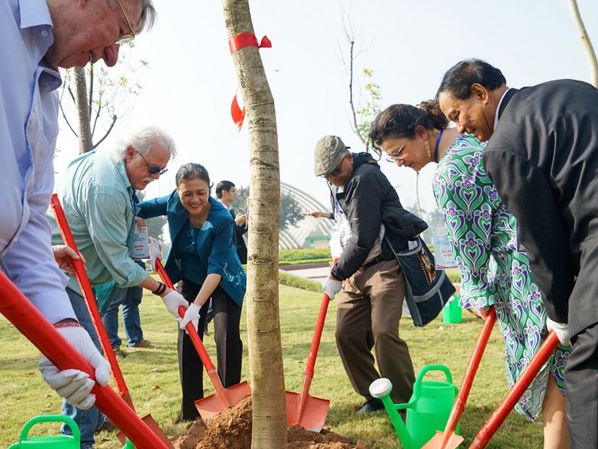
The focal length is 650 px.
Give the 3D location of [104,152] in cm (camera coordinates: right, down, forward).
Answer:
(-127, -47, 417)

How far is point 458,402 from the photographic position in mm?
3645

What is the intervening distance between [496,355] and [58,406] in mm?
4675

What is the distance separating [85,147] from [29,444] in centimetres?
538

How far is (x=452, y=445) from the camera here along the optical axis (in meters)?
3.56

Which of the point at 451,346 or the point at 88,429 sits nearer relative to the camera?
the point at 88,429

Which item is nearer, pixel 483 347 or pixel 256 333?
pixel 256 333

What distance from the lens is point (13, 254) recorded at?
187 cm

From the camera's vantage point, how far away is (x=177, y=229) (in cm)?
490

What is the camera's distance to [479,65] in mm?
2961

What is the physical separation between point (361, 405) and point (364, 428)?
0.64 m

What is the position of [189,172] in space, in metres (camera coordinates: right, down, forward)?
(-0.80, -0.38, 4.68)

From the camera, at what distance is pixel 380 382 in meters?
3.74

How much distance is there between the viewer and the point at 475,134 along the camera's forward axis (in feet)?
10.1

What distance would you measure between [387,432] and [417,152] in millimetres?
1944

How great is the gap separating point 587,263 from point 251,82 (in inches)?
62.8

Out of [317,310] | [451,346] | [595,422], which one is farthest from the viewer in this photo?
[317,310]

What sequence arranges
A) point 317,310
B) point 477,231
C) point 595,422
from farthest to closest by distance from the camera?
point 317,310, point 477,231, point 595,422

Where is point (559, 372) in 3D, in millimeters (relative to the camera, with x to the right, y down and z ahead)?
(1336, 758, 3407)

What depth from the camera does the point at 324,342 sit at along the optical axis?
8731mm

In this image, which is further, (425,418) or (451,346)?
(451,346)

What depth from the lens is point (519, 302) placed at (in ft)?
11.3

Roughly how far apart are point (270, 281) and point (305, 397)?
1734 millimetres
